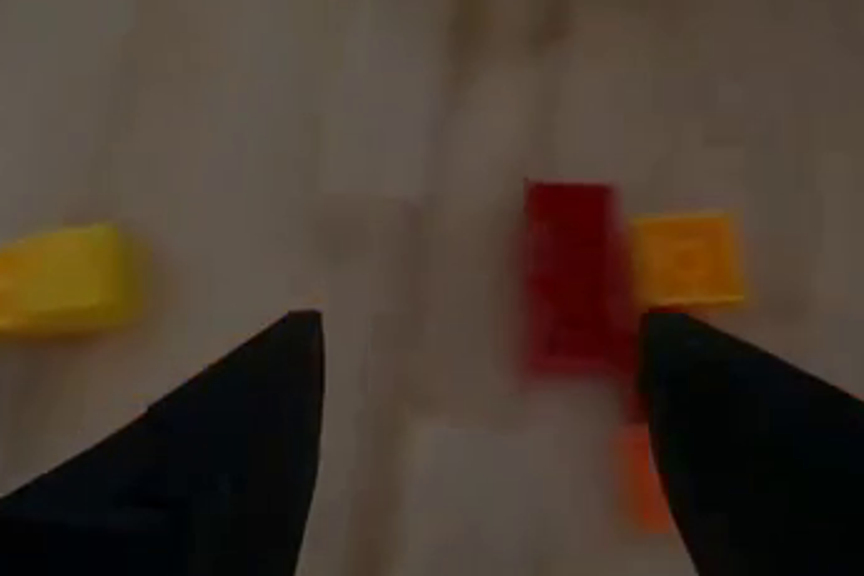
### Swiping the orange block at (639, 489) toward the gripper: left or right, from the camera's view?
Left.

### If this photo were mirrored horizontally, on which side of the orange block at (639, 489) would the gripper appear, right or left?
Right.

